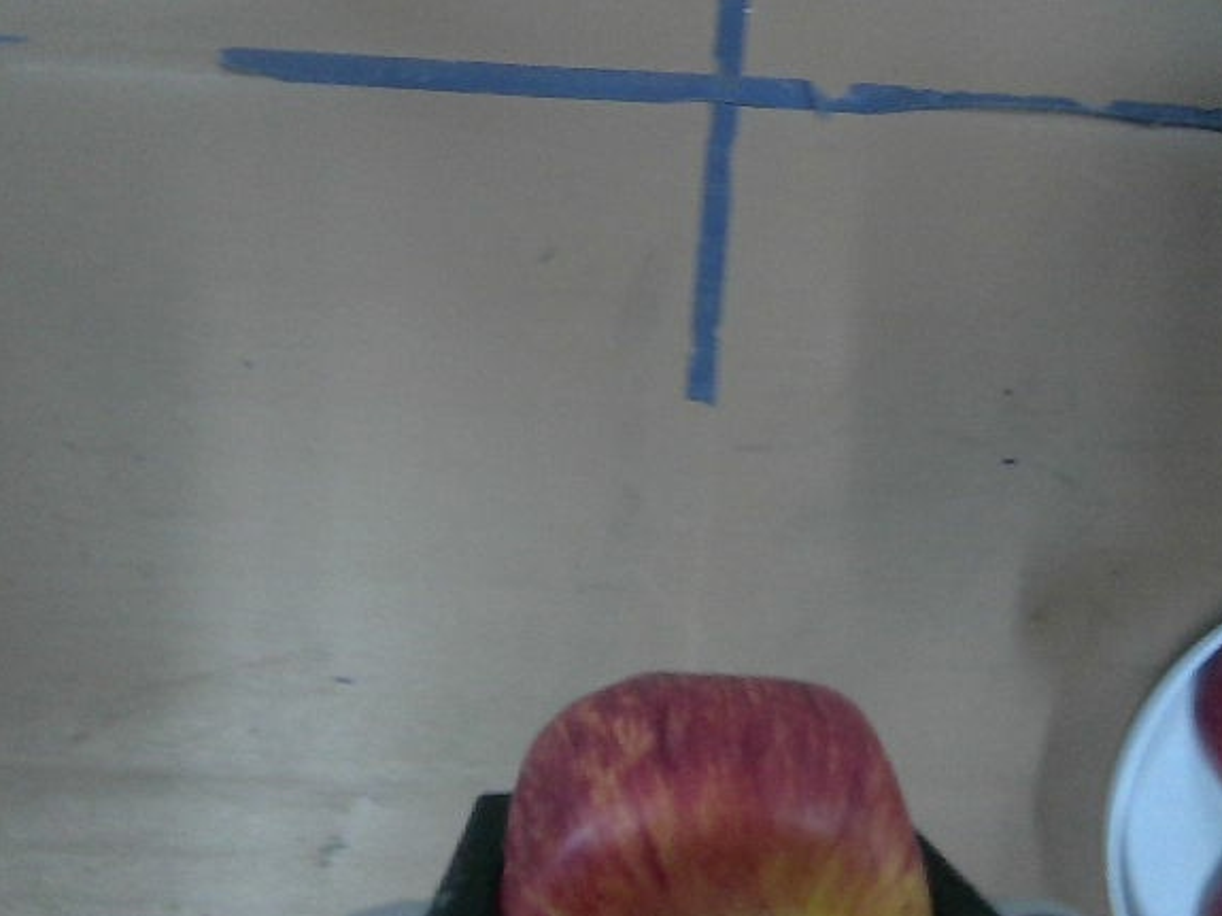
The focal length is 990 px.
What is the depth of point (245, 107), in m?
0.319
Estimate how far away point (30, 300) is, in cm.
32.2
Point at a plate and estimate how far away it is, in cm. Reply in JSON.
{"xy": [1174, 819], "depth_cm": 34.2}
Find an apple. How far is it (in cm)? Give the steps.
Pixel: (713, 840)
Opposite edges: (506, 836), (914, 836)
Size in the image = 914 − 506 = 408 px
Physical size ≈ 5.3 cm
Distance from the camera = focal length × physical size / size in the image = 990 × 5.3 / 408 = 12.9 cm
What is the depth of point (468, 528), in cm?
33.3
